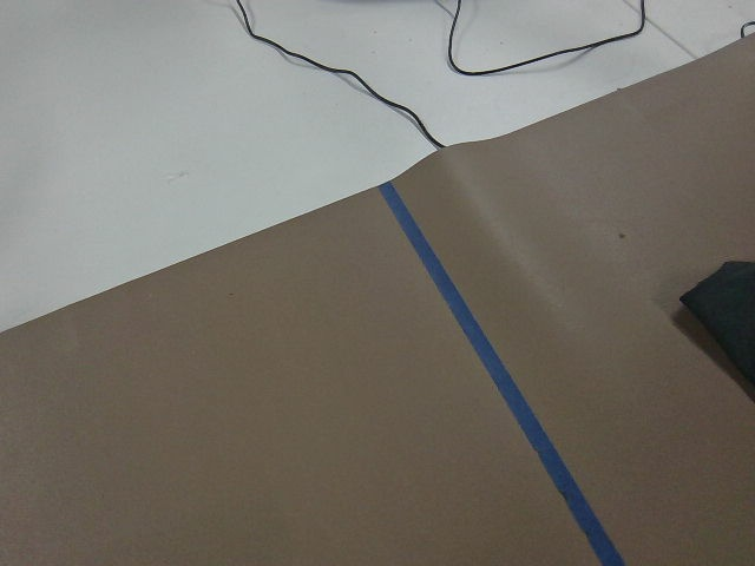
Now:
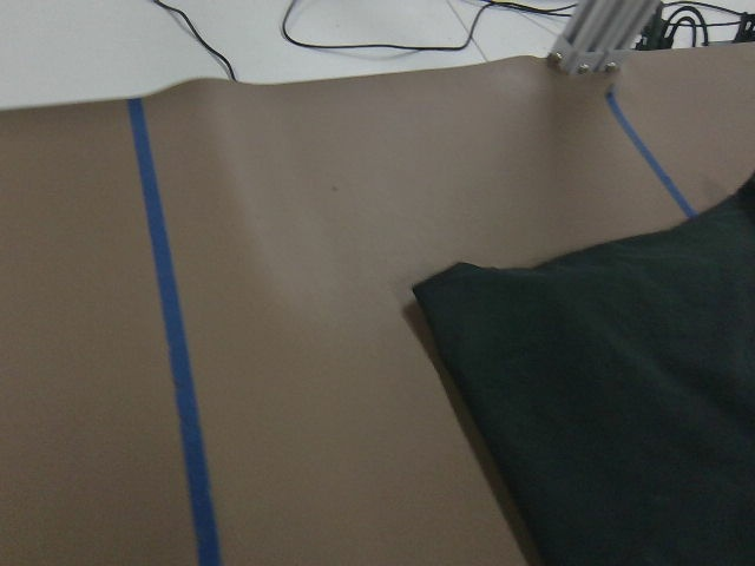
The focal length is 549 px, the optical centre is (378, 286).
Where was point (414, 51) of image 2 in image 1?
[589, 49]
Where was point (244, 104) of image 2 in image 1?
[490, 162]
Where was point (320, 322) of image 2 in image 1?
[667, 390]
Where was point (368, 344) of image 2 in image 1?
[729, 406]
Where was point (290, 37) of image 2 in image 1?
[460, 68]
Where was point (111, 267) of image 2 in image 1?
[434, 367]
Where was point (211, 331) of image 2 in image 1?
[560, 420]
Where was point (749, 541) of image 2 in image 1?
out of view
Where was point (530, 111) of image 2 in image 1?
out of view
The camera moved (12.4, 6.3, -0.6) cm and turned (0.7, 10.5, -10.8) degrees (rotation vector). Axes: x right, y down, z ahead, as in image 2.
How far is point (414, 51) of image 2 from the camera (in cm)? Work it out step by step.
Match in image 1: (589, 49)
Lens distortion: small
With the camera's turn undone = (589, 49) rotated by (-0.7, -10.5, 10.8) degrees = (517, 102)
Parallax in x = 517 - 414 = 103 px
Pixels from centre = 517 - 378 = 139 px
Depth = (focal length * move right - pixels from centre * move ahead) / parallax = (549 * 12.4 - 139 * (-0.6)) / 103 = (6807.6 - (-83.4)) / 103 = 6891 / 103 = 66.9 cm
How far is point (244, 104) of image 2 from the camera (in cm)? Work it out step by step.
Match in image 1: (490, 162)
Lens distortion: small
With the camera's turn undone = (490, 162) rotated by (-0.7, -10.5, 10.8) degrees = (408, 185)
Parallax in x = 408 - 244 = 164 px
Pixels from centre = 408 - 378 = 30 px
Depth = (focal length * move right - pixels from centre * move ahead) / parallax = (549 * 12.4 - 30 * (-0.6)) / 164 = (6807.6 - (-18)) / 164 = 6825.6 / 164 = 41.6 cm
